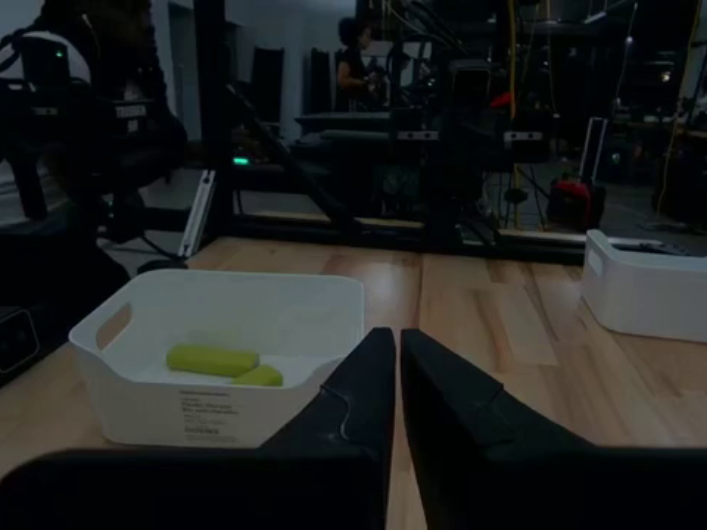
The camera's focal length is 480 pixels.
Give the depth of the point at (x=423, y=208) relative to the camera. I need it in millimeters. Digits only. 763
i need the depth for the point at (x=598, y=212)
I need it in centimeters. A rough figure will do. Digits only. 418
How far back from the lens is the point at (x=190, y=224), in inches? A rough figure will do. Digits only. 29
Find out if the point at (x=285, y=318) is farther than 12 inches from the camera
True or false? true
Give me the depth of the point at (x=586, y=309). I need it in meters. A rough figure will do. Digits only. 0.57
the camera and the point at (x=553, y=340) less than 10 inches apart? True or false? false
